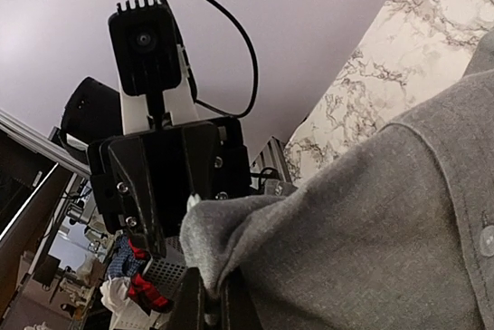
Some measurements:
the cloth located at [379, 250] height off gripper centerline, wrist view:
Up: 12 millimetres
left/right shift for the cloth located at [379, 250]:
Right: 57 millimetres
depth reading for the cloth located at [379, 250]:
86 millimetres
